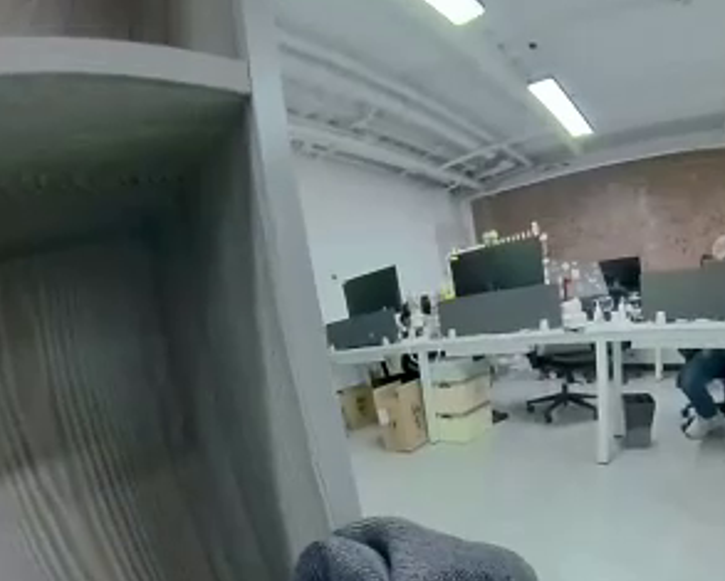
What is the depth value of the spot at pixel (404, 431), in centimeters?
252.0 centimeters
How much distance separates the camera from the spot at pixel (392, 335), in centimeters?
289.2 centimeters
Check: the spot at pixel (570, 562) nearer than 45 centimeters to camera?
no
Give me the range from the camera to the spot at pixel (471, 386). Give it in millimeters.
2531 millimeters
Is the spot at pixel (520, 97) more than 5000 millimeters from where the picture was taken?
no
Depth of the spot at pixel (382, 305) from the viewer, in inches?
122.3 inches
